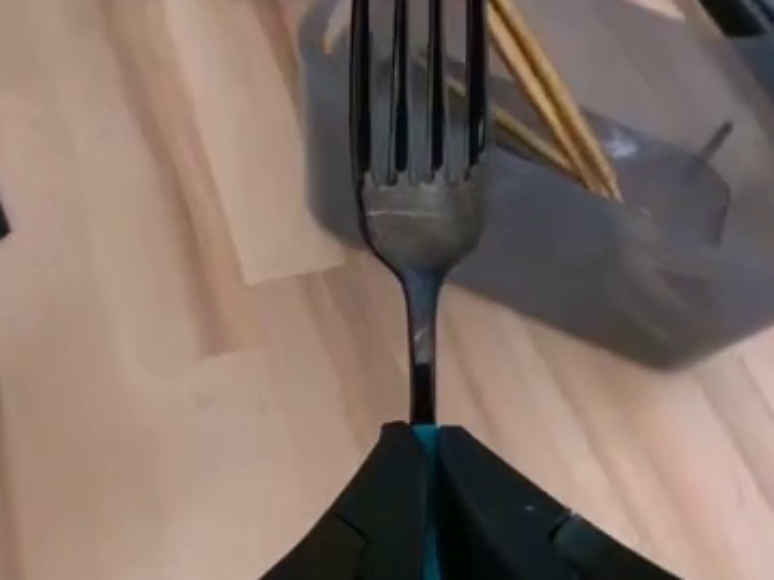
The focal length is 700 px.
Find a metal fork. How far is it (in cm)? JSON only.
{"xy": [421, 195], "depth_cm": 11.1}
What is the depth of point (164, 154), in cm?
29.3
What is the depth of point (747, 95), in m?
0.30
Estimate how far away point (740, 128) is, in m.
0.32
